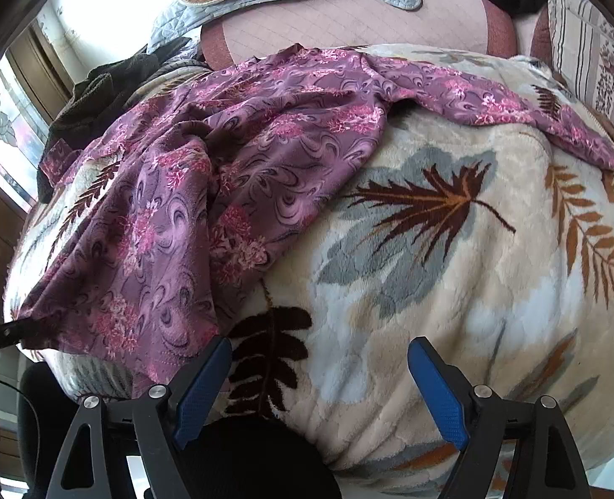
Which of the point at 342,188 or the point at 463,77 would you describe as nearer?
the point at 342,188

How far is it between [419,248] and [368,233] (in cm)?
3.3

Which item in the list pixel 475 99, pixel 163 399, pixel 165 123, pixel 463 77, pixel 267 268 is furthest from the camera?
pixel 165 123

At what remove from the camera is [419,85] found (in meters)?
0.249

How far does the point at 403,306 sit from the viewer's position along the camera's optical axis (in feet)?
0.431

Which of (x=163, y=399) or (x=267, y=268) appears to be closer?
(x=163, y=399)

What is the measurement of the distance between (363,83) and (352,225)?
0.187 metres

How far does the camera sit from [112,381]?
0.149 meters

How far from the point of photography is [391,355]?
12.3 centimetres

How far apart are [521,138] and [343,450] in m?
0.275

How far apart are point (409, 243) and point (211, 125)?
0.655 ft

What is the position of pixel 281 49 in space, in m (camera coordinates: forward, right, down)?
(0.464, -0.064, -0.465)

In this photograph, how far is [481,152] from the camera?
0.558 ft

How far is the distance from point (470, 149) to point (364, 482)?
270mm

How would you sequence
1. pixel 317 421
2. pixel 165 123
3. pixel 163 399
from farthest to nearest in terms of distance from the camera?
pixel 165 123 → pixel 317 421 → pixel 163 399

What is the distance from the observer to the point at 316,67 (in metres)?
0.309

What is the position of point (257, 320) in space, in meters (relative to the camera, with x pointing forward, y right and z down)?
(0.151, -0.030, 0.043)

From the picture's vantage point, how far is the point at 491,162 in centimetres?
15.8

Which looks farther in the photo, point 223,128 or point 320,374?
point 223,128

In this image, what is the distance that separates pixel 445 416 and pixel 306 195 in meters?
0.152

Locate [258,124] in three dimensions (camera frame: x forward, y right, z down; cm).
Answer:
(21.9, -4.5, -11.7)

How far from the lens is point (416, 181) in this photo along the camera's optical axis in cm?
17.2

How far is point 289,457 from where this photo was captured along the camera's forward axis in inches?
4.54
